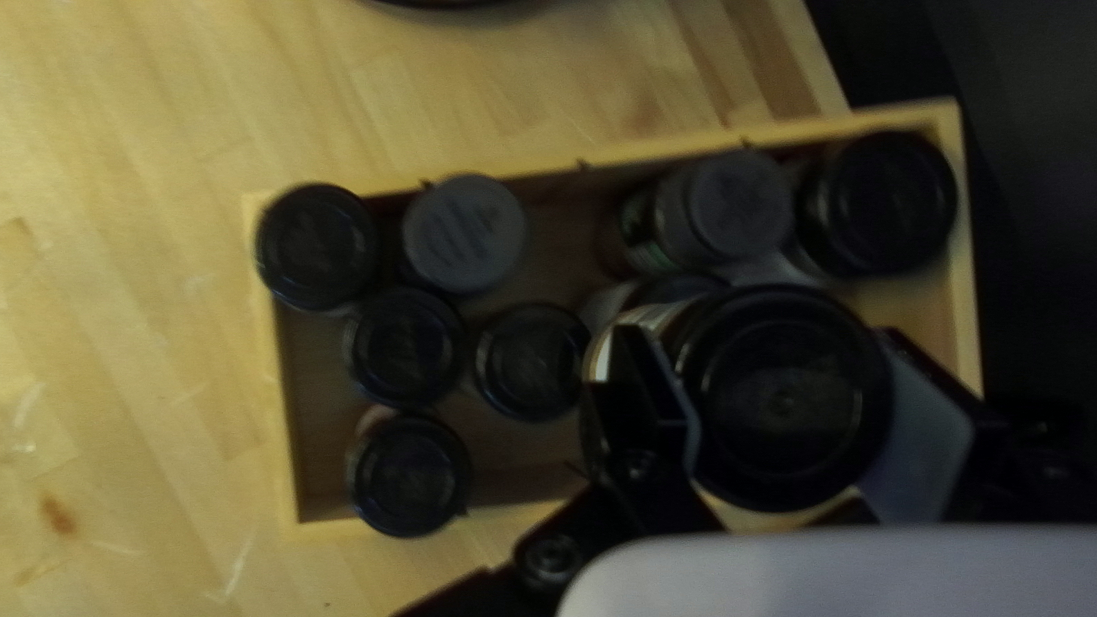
[INFO] the black-capped jar at (405, 344) width: 4 centimeters.
[INFO] viewer distance to the black-capped jar at (405, 344): 25 centimeters.
